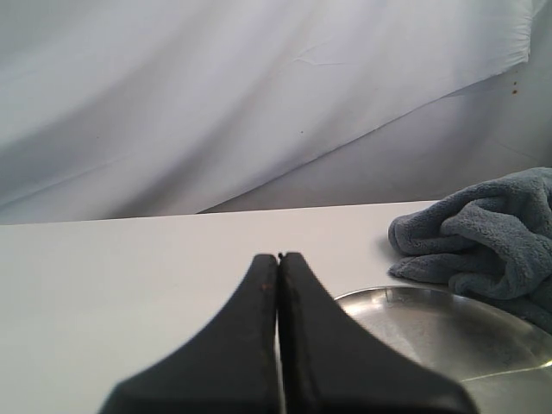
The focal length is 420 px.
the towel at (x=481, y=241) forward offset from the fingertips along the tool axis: 17.6 cm
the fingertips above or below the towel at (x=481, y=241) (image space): below
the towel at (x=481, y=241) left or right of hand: right
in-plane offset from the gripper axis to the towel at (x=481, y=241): right 14.9 cm; down 7.3 cm
